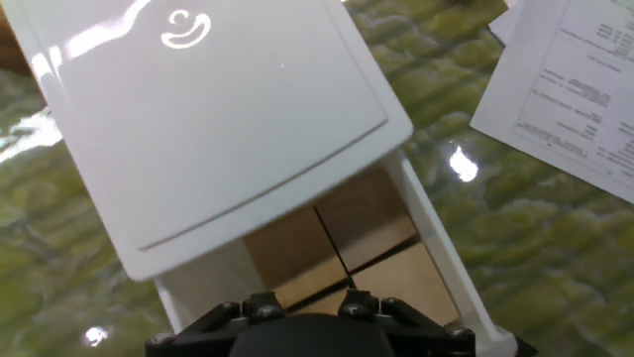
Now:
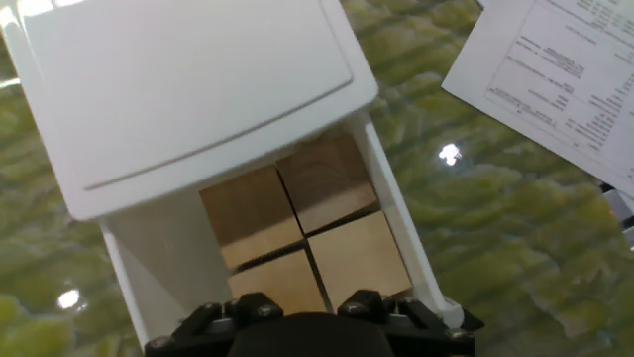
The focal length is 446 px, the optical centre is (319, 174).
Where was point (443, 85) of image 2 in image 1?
[471, 123]
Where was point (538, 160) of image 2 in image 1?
[573, 191]
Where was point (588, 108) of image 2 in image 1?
[618, 135]
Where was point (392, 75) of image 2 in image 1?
[420, 117]
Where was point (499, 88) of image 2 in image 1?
[527, 122]
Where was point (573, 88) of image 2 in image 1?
[600, 117]
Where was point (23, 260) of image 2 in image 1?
[71, 327]
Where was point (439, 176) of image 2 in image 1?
[475, 213]
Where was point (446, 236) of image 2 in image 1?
[488, 274]
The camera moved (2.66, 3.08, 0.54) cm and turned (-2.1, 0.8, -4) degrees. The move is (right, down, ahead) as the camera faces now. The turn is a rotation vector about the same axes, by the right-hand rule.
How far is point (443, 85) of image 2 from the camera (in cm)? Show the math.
Same point in image 1: (471, 123)
Lens distortion: small
Without the rotation = (471, 123) rotated by (2.1, -0.8, 4) degrees = (468, 117)
Shift in y = 117 - 85 = 32 px
Pixels from centre = 117 - 174 = -57 px
Depth = (focal length · move down - pixels from centre · move ahead) / shift = (446 · 3.08 - (-57) · 0.54) / 32 = (1373.68 - (-30.78)) / 32 = 1404.46 / 32 = 43.9 cm
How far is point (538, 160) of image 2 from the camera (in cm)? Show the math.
Same point in image 1: (573, 191)
Lens distortion: small
Without the rotation = (573, 191) rotated by (2.1, -0.8, 4) degrees = (563, 192)
Shift in y = 192 - 160 = 32 px
Pixels from centre = 192 - 174 = 18 px
Depth = (focal length · move down - pixels from centre · move ahead) / shift = (446 · 3.08 - 18 · 0.54) / 32 = (1373.68 - 9.72) / 32 = 1363.96 / 32 = 42.6 cm
